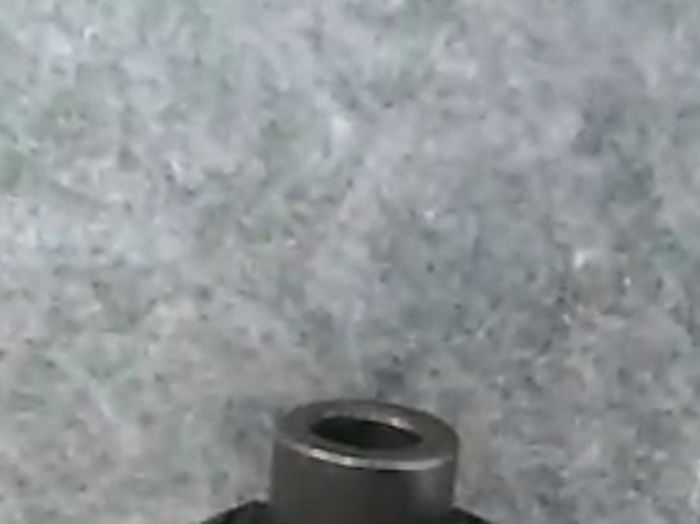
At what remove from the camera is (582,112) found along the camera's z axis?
0.135 meters

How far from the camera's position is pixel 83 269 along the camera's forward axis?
0.432 feet

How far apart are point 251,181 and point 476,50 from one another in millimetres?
30

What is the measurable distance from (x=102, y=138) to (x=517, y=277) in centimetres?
4.9

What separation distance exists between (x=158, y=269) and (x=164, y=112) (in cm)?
1.7

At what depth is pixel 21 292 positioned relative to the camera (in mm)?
131

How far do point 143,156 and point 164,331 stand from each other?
0.064 feet

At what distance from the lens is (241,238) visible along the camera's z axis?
0.133 m

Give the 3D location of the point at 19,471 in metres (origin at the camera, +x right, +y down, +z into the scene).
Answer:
(-0.036, 0.023, 0.130)

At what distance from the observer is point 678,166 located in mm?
136

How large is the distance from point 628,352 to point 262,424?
0.044 m

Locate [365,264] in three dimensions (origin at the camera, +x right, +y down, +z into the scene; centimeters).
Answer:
(0.2, 0.0, 13.3)

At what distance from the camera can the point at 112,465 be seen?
13.1cm

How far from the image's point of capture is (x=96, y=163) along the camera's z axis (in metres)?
0.132

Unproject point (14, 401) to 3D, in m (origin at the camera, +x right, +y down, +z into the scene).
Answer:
(-0.037, 0.015, 0.130)

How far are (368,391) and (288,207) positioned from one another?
0.023m

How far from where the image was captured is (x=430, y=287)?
0.134 meters

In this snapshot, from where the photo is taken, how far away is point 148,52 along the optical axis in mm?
132
